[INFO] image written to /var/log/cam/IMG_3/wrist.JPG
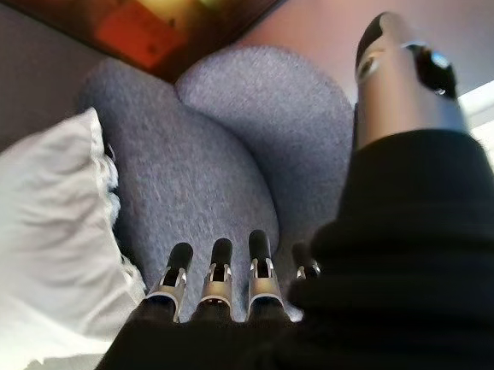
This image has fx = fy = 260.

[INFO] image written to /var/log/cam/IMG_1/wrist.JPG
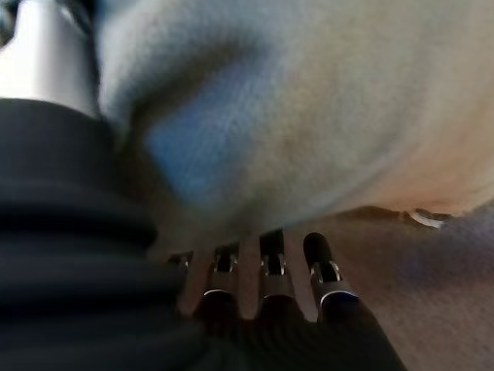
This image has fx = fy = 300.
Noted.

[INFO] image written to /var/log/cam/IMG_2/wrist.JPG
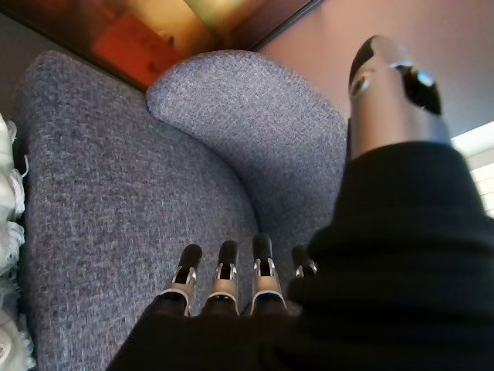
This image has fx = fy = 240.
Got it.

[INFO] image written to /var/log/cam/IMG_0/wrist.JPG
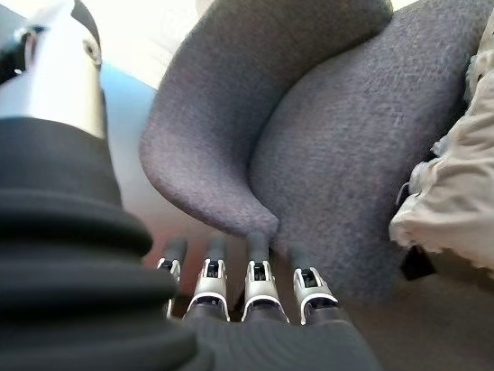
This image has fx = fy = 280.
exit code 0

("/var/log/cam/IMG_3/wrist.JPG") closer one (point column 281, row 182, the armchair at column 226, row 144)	the armchair at column 226, row 144
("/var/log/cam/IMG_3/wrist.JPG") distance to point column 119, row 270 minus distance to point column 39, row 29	-45.6 centimeters
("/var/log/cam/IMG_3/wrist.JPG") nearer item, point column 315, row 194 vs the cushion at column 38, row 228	the cushion at column 38, row 228
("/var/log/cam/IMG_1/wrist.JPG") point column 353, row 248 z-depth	32.3 centimeters
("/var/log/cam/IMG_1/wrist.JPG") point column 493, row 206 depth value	27.1 centimeters
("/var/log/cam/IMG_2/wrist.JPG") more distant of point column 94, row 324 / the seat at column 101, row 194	the seat at column 101, row 194
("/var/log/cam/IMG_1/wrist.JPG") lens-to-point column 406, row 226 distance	30.1 centimeters
